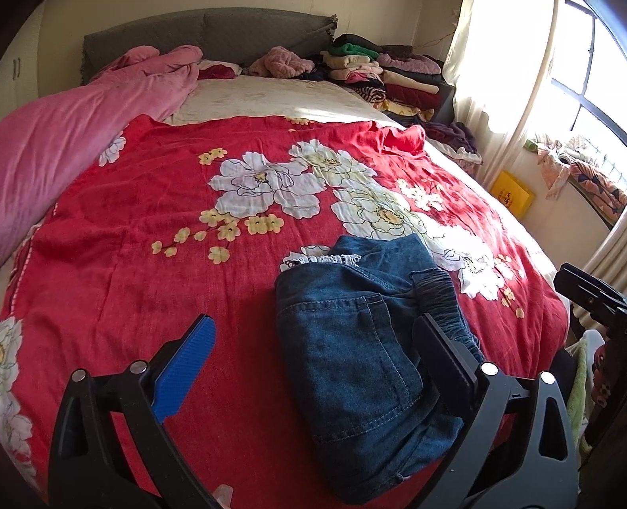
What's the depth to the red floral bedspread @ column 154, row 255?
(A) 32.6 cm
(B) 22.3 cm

B

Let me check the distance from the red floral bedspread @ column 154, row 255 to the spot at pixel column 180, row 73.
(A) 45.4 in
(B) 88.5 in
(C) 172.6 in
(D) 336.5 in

A

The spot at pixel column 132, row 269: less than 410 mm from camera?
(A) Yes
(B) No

A

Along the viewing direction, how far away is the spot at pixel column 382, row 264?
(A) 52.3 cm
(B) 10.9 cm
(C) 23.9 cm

C

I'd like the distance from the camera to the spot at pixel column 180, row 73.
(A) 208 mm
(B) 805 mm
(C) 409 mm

B

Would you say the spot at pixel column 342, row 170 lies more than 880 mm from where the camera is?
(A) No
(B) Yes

A

